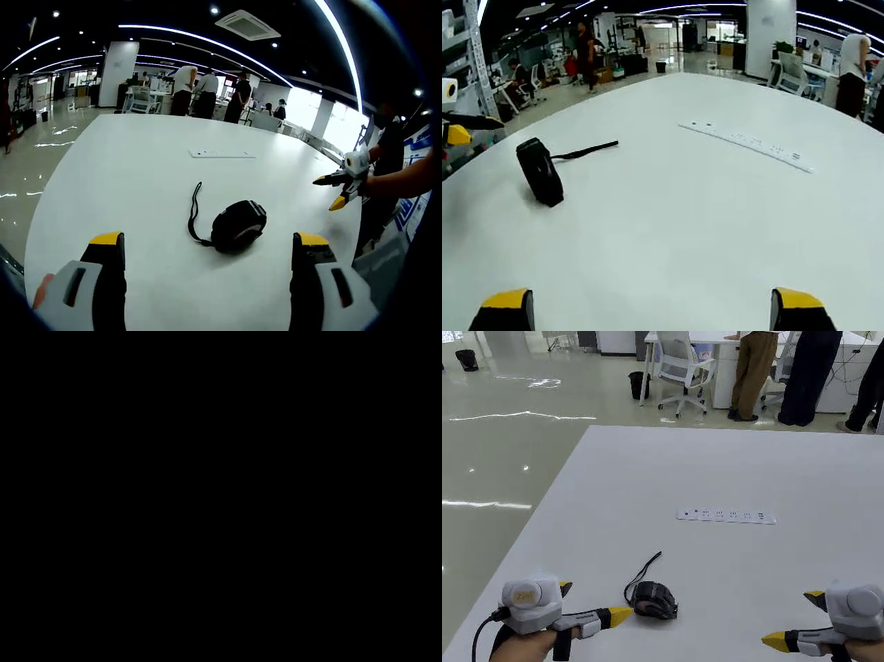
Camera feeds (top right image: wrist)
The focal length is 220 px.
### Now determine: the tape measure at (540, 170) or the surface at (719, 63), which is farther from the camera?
the surface at (719, 63)

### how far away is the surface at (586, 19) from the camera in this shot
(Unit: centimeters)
520.4cm

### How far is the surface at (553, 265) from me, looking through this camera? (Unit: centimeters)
19.8cm

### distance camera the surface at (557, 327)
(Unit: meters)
0.139m

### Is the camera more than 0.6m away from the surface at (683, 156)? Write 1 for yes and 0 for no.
0

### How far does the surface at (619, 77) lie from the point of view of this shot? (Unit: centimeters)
449.7cm

